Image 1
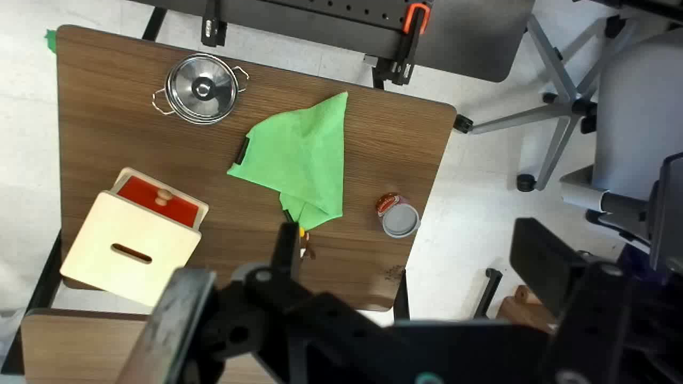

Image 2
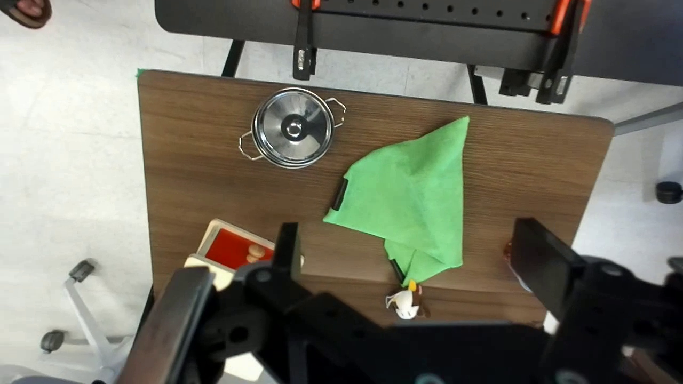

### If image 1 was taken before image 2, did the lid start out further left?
Yes

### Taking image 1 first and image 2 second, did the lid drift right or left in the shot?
Right

